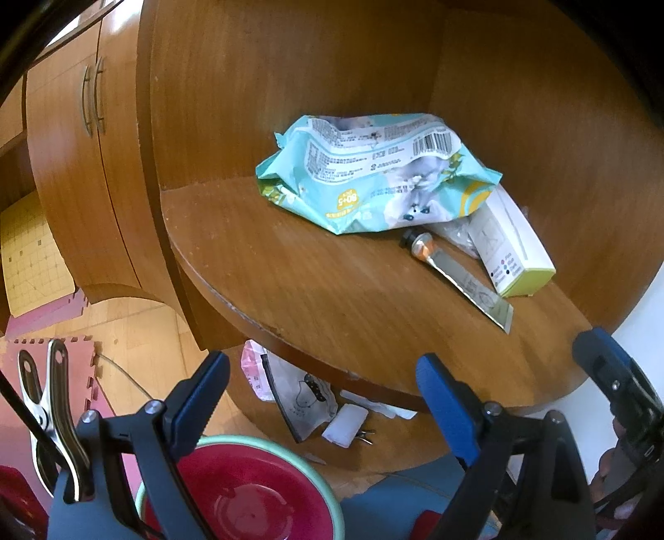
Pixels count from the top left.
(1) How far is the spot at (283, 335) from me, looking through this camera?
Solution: 141 mm
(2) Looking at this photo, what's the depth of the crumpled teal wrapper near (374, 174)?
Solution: 218 mm
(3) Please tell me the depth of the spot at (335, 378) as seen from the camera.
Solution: 136 mm
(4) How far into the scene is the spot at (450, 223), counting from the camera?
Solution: 228 mm
